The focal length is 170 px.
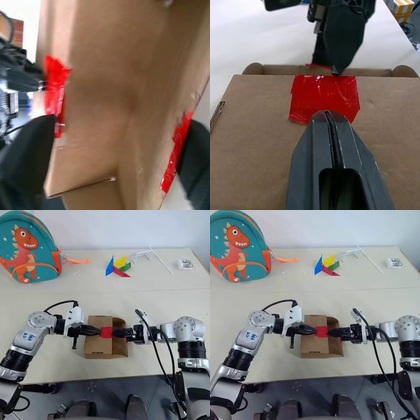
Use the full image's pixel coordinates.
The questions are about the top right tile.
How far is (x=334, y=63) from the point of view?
0.11 m

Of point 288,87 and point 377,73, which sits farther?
point 377,73

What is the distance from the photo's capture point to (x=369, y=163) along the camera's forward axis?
0.06 metres

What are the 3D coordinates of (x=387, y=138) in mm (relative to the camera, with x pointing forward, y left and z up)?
(98, -41, -19)

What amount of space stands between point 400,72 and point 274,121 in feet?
0.49

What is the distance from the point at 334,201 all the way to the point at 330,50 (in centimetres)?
8.6

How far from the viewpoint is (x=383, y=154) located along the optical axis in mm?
92

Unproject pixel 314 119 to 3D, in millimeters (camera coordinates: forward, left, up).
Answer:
(83, 0, -7)

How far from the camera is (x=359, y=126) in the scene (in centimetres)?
10.3

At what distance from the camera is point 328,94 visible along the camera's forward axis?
0.12 m

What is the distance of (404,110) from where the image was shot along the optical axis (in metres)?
0.11

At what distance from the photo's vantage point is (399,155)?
0.300 feet

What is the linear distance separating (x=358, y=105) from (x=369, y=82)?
2.6 cm

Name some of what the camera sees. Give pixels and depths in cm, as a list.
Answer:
- red tape (324, 98): 11.6 cm

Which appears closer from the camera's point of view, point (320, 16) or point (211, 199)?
point (211, 199)

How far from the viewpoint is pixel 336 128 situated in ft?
0.24

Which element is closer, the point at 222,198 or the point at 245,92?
the point at 222,198
